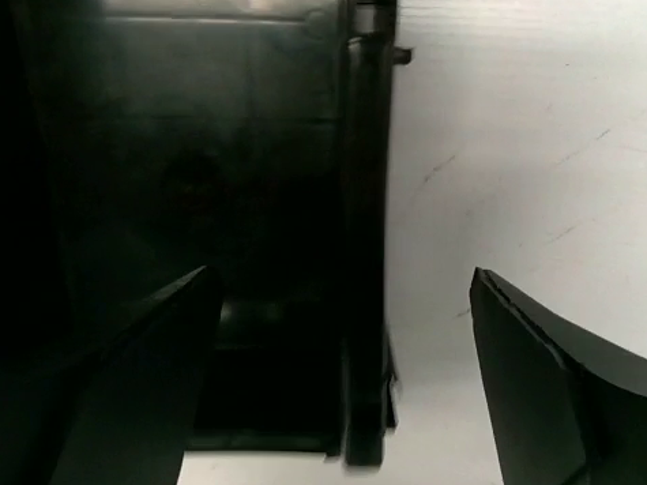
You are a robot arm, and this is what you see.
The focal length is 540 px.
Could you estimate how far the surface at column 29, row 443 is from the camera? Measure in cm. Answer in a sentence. The camera sees the surface at column 29, row 443 at a depth of 7.2 centimetres.
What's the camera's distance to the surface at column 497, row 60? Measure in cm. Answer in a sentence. Seen from the camera, the surface at column 497, row 60 lies at a depth of 17.2 centimetres.
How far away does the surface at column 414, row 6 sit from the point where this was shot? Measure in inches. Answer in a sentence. The surface at column 414, row 6 has a depth from the camera of 6.5 inches.
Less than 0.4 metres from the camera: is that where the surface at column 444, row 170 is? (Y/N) Y
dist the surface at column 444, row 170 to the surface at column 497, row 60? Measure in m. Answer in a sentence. The 3D distance between the surface at column 444, row 170 and the surface at column 497, row 60 comes to 0.041 metres.
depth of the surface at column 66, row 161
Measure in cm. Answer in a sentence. Measured from the camera, the surface at column 66, row 161 is 18.7 centimetres away.
